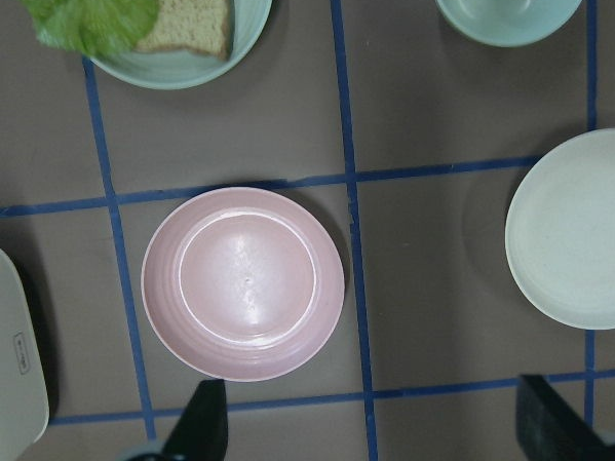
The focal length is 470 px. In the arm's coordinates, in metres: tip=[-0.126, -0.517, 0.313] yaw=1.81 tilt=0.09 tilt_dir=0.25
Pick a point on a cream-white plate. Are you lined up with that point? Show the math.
Cream-white plate: at (582, 212)
Going straight down, the gripper lands at: (343, 209)
Error right in the picture ≈ 0.244 m
Error up in the picture ≈ -0.005 m
Picture right, in the arm's axes = (cos(yaw), sin(yaw)) = (cos(1.81), sin(1.81)) = (-0.237, 0.972)
Picture up, in the arm's axes = (-sin(yaw), cos(yaw)) = (-0.972, -0.237)
Move = error right · picture right + error up · picture up = 0.244 · (-0.237, 0.972) + (-0.005) · (-0.972, -0.237) = (-0.053, 0.238) m
Goal = tip + move = (-0.126, -0.517) + (-0.053, 0.238) = (-0.179, -0.279) m
Length of the move = √((-0.053)² + 0.238²) = 0.244 m
Lined up (within 0.02 m)? 0.244 ≥ 0.02, so no
